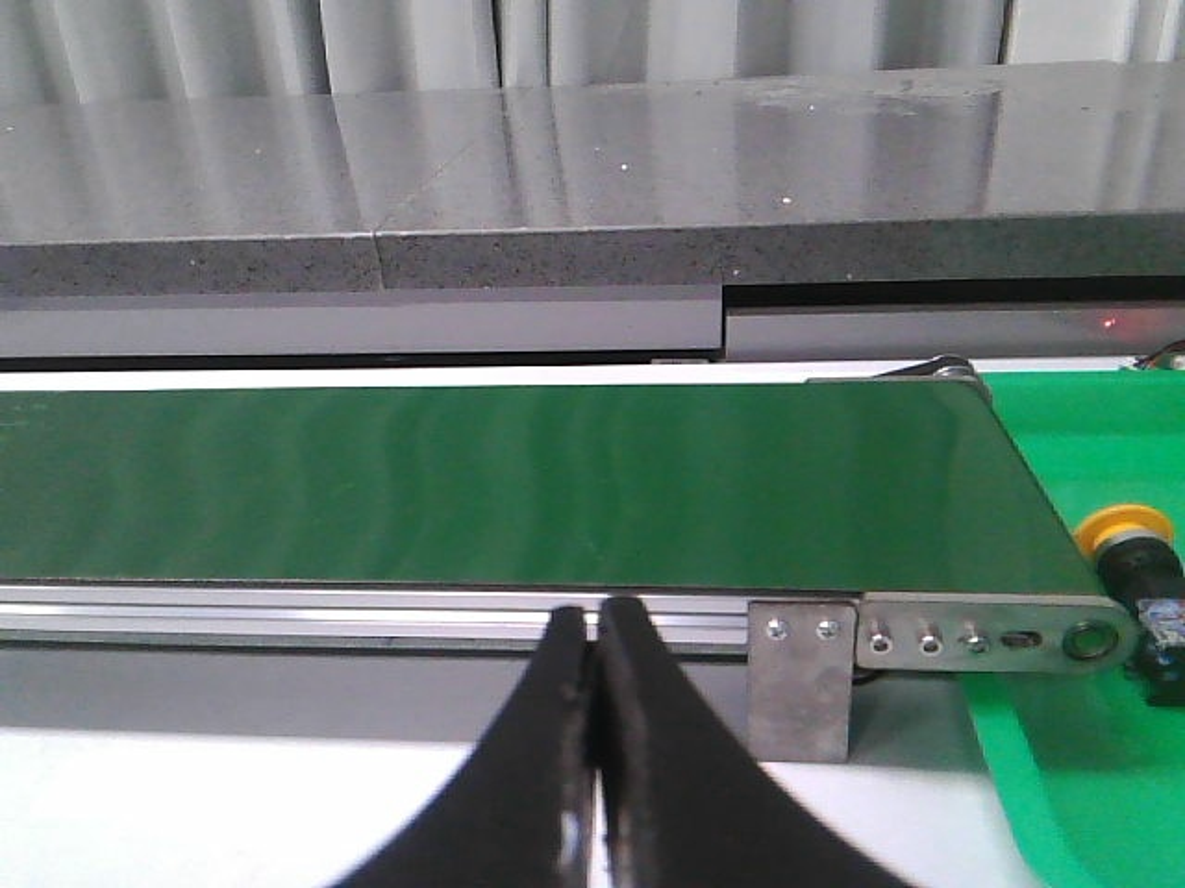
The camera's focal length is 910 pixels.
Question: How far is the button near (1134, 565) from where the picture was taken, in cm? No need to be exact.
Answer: 35 centimeters.

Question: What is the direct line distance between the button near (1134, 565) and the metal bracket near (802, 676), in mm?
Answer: 148 millimeters.

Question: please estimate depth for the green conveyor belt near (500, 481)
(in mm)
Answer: 356 millimeters.

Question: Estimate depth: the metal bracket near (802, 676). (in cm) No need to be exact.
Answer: 30 centimeters.

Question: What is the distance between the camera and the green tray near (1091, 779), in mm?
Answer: 299 millimeters.

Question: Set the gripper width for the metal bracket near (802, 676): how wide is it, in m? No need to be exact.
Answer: 0.03 meters.

